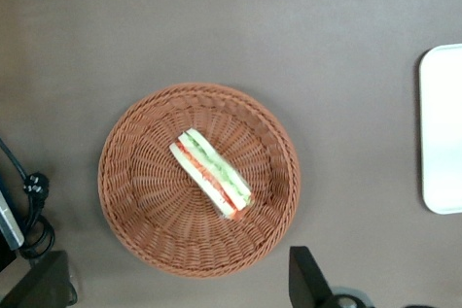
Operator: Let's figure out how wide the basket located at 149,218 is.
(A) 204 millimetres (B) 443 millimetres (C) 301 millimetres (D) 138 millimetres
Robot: (C)
